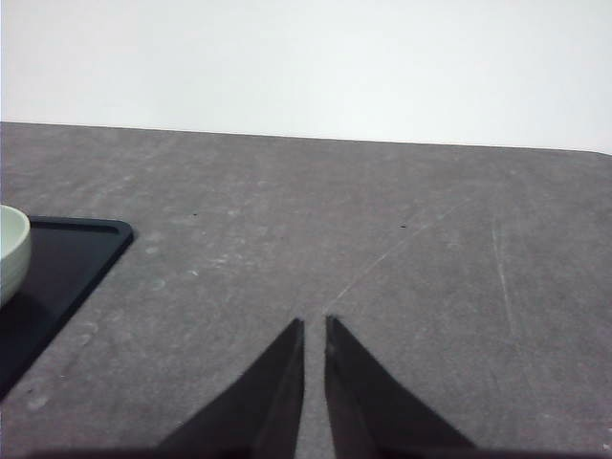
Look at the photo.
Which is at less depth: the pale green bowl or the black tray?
pale green bowl
